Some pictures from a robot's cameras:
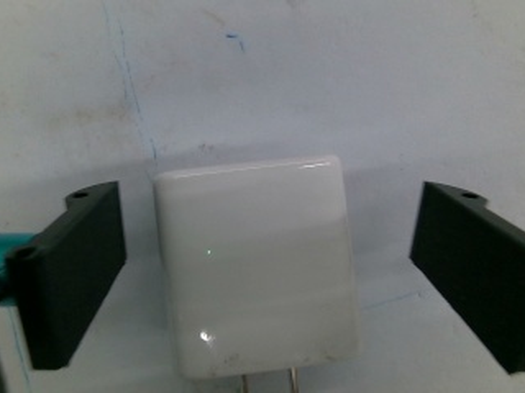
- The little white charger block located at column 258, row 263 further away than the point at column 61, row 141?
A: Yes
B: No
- B
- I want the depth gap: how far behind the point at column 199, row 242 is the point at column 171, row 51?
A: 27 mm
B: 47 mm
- A
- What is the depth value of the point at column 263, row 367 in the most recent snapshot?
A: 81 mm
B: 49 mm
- A
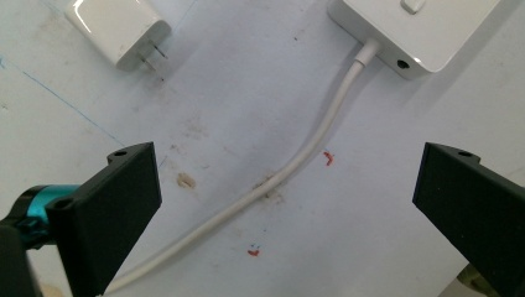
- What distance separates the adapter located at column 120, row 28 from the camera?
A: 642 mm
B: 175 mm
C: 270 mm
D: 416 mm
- B
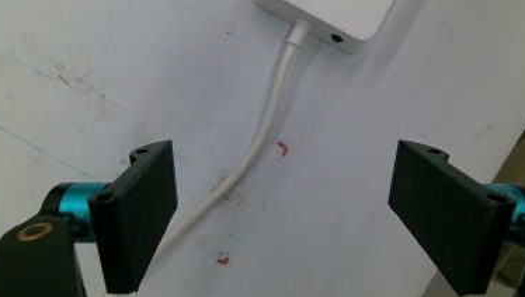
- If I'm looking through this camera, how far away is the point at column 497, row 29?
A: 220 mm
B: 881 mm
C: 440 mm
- A
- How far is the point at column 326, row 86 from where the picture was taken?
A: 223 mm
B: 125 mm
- A
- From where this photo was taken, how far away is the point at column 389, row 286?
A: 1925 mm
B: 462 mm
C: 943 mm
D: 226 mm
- D
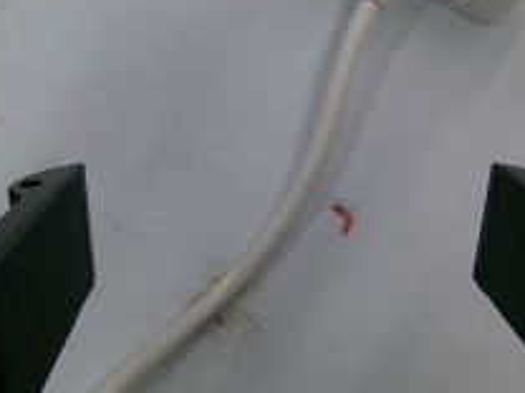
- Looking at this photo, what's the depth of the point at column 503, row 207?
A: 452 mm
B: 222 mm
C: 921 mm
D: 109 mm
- D
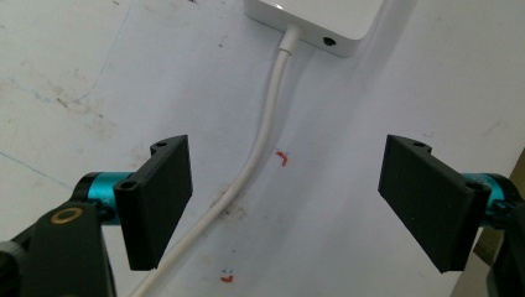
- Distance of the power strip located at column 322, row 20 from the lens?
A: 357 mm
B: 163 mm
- B
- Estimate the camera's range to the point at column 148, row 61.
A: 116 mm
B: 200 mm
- B
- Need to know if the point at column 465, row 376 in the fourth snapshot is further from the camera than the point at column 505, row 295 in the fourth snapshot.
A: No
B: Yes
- B
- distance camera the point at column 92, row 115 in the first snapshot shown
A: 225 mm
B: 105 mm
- B
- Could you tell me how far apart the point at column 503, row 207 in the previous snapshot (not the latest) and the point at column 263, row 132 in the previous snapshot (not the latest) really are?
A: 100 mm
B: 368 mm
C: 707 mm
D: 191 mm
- A
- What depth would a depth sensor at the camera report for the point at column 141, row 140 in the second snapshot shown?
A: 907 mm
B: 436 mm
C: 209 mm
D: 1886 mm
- C
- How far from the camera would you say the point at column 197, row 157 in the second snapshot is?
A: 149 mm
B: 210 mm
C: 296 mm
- B
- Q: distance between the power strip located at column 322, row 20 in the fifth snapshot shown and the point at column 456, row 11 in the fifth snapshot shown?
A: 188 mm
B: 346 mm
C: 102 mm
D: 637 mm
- C
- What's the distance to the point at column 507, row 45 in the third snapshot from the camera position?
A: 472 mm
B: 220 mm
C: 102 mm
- B
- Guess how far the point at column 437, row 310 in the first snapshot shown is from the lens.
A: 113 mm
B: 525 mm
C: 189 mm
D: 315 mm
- A
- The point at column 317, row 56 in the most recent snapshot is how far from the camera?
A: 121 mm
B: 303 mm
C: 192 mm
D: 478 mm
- C
